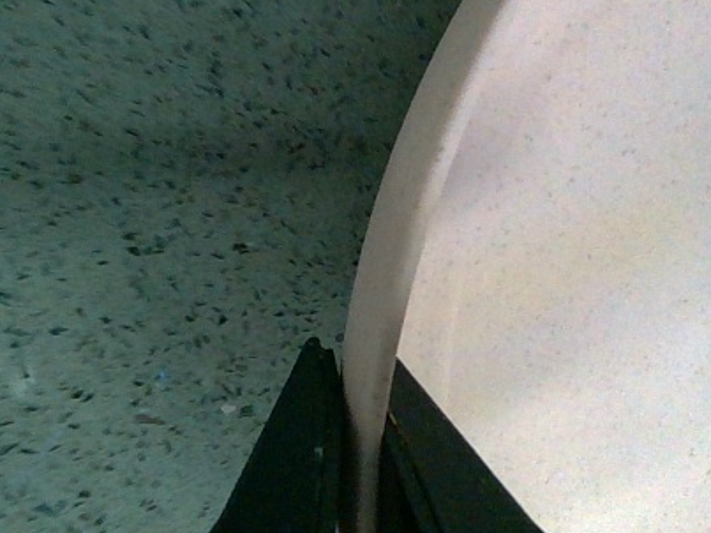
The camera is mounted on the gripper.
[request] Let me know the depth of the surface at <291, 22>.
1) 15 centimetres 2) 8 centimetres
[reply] 1) 15 centimetres
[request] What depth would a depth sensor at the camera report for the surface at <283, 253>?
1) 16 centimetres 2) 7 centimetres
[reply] 1) 16 centimetres
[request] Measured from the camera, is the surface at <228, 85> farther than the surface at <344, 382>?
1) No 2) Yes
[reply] 2) Yes
